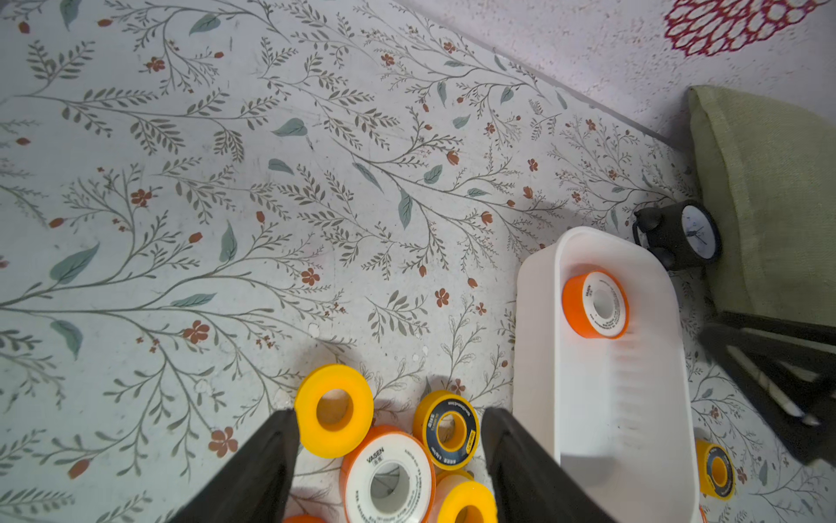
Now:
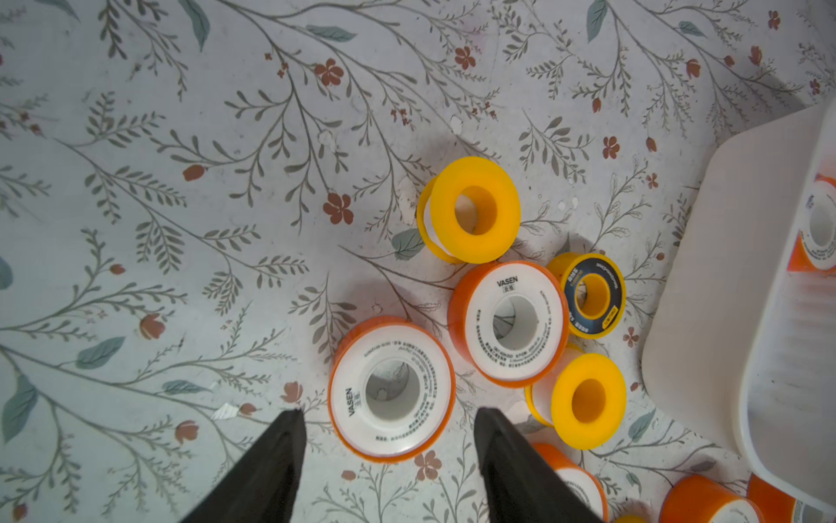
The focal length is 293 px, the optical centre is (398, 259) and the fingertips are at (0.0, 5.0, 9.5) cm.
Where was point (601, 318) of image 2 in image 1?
[464, 446]
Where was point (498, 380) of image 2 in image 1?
out of view
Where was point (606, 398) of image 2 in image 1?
[483, 516]
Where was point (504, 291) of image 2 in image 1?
[375, 464]
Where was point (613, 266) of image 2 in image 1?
[462, 399]
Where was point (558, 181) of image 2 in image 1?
[408, 340]
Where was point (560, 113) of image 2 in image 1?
[396, 287]
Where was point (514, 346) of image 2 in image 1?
[395, 507]
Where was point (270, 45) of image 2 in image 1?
[140, 330]
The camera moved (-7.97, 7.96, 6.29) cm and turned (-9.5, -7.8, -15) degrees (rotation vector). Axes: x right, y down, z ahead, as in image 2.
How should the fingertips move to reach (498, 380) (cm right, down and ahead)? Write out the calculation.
Same point in image 1: out of view, so can't triangulate
Depth ≈ 17.2 cm
Right of the camera ≈ 5.9 cm
Down from the camera ≈ 6.7 cm
Offset = (right, down, depth) − fingertips = (5.9, 6.7, 17.2) − (0.0, 5.0, 9.5) = (5.9, 1.7, 7.7) cm
Between the fingers? no
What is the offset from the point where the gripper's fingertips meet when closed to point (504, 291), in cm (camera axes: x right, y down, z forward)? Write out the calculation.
Same point in image 1: (375, 464)
Lens distortion: small
With the camera's turn undone = (375, 464) rotated by (9.5, 7.8, 15) degrees = (374, 391)
Shift in x = 374 − 504 = -130 px
Pixels from centre = 374 − 398 = -24 px
Depth = (focal length × move right − pixels from centre × move ahead) / shift = (293 × (-7.97) − (-24) × 6.29) / (-130) = (-2335.21 − (-150.96)) / (-130) = -2184.25 / (-130) = 16.8 cm
Right of the camera = (x − centre x) × depth / focal length = (504 − 398) × 16.8 / 293 = 6.1 cm
Down from the camera = (y − centre y) × depth / focal length = (291 − 259) × 16.8 / 293 = 1.8 cm
Offset = (right, down, depth) − fingertips = (6.1, 1.8, 16.8) − (0.0, 5.0, 9.5) = (6.1, -3.2, 7.3) cm
Between the fingers? no
